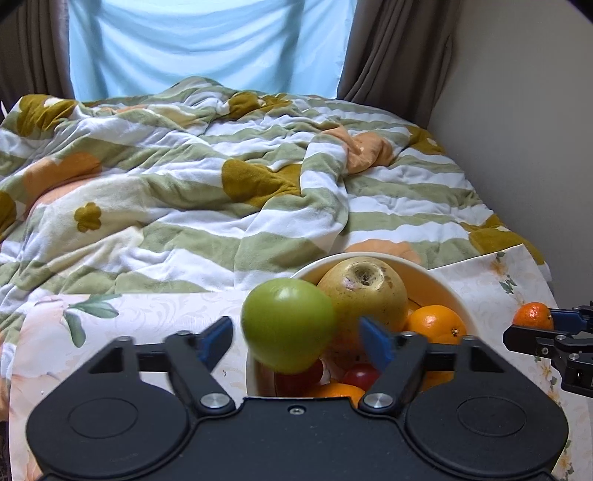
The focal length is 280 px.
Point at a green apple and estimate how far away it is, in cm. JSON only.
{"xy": [289, 324], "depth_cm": 13.4}
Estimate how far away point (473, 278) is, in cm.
28.7
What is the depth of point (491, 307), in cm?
25.4
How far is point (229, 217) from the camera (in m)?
0.523
